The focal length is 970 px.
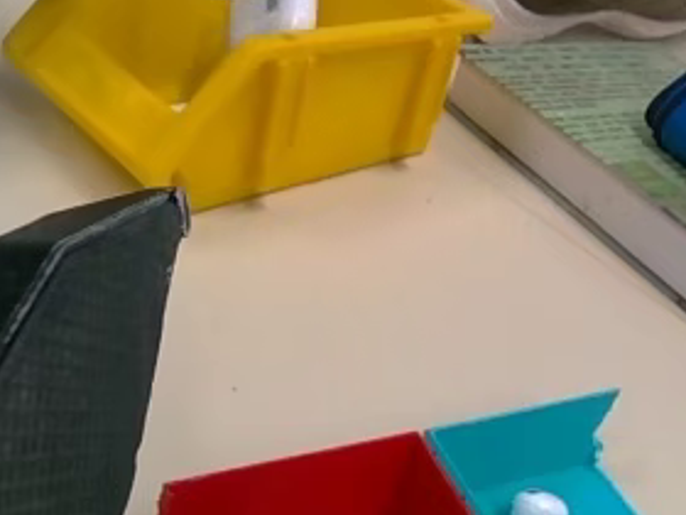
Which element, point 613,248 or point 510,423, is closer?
point 510,423

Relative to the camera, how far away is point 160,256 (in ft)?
0.323

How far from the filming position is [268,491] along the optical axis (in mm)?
257

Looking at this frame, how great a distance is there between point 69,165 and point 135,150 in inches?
2.34

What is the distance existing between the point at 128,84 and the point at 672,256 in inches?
9.84

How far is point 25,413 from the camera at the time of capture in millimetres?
69

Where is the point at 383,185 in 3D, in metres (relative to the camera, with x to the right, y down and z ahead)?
(0.021, -0.036, 0.474)

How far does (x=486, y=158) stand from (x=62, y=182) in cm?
22.3

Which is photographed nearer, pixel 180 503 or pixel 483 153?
pixel 180 503

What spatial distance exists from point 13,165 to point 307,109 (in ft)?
0.419

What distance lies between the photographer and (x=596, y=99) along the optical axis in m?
0.532

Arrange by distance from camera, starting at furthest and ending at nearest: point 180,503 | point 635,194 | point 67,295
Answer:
point 635,194 → point 180,503 → point 67,295

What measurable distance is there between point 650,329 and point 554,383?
2.76 inches

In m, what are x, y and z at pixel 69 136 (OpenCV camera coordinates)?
(-0.123, -0.056, 0.451)

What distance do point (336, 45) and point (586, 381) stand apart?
0.165m

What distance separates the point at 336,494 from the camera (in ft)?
0.883

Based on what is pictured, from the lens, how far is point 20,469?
0.069 metres

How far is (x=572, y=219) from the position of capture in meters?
0.482

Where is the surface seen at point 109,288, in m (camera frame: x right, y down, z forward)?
(-0.019, 0.002, 0.084)

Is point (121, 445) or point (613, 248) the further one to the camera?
point (613, 248)

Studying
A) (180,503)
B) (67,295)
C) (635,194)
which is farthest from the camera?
(635,194)

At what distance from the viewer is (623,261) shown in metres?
0.456

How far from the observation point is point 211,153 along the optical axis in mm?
379
